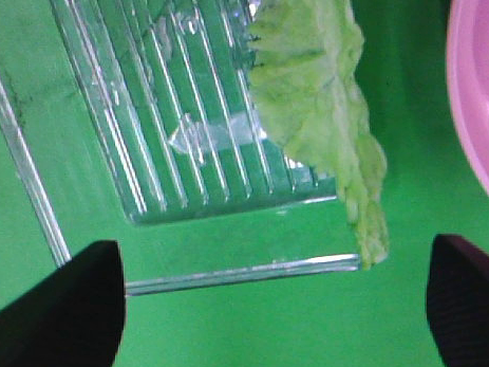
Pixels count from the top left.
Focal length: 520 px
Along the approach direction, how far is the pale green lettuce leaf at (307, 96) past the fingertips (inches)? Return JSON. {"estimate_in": 4.2}
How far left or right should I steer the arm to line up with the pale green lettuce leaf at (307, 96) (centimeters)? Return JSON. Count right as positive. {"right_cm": 1.6}
